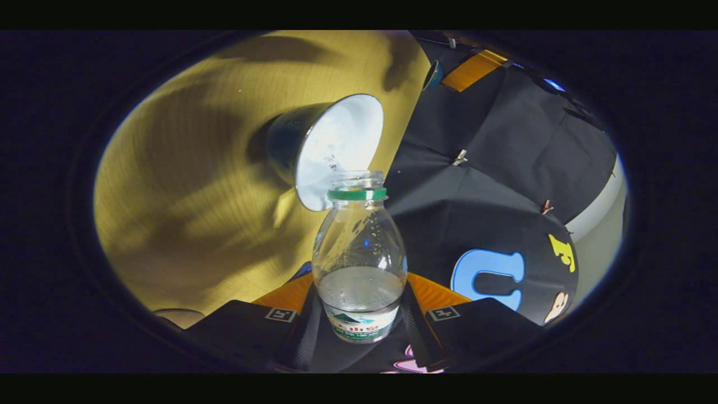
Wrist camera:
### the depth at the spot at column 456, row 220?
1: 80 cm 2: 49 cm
2

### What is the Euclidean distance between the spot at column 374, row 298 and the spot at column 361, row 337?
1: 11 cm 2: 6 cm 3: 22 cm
2

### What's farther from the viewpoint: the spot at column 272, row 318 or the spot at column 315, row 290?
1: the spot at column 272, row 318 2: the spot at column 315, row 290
2

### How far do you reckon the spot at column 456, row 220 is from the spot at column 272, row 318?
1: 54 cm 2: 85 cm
1

